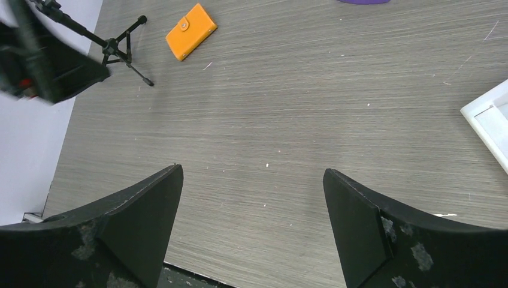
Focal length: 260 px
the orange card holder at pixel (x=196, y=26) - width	4.1 inches.
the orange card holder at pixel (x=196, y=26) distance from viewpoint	20.6 inches.
